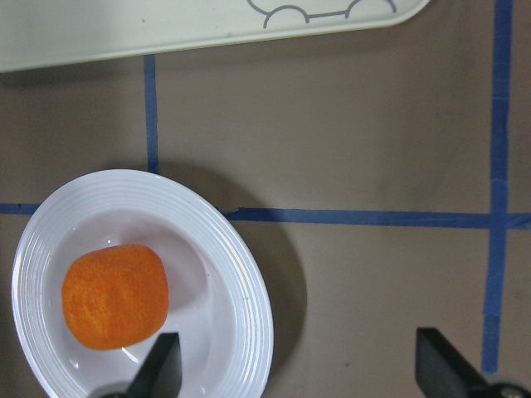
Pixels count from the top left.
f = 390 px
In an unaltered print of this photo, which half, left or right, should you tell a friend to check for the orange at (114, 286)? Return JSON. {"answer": "left"}
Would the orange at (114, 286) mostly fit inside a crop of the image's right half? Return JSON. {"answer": "no"}
